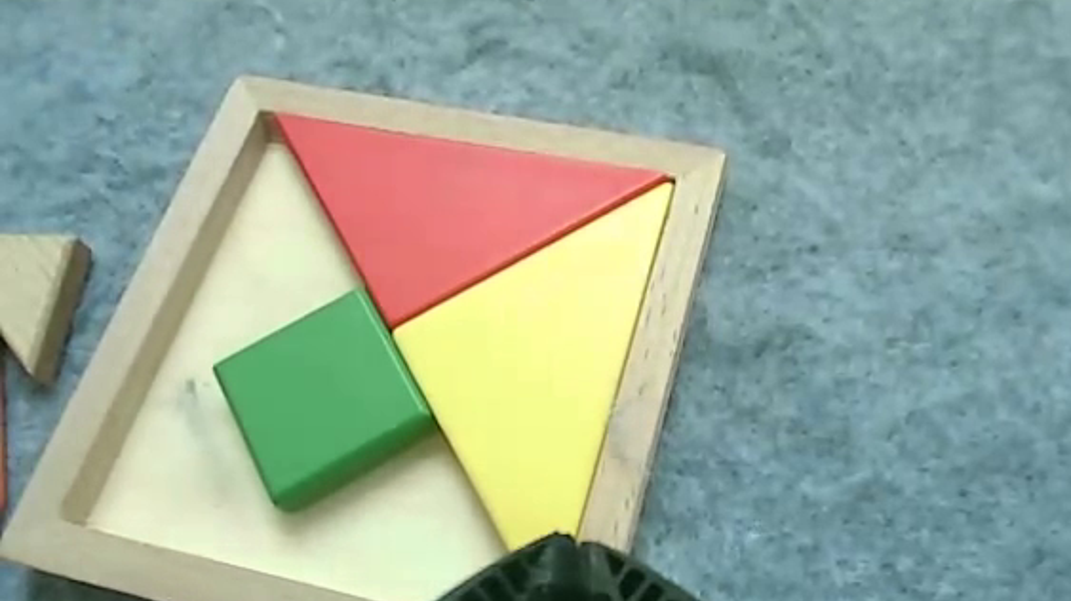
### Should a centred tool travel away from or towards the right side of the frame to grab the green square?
away from

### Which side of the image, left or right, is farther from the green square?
right

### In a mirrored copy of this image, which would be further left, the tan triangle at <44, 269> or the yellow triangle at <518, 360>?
the yellow triangle

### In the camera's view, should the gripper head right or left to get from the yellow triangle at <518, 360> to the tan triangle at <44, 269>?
left

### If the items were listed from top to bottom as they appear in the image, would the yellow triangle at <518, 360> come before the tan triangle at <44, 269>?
no

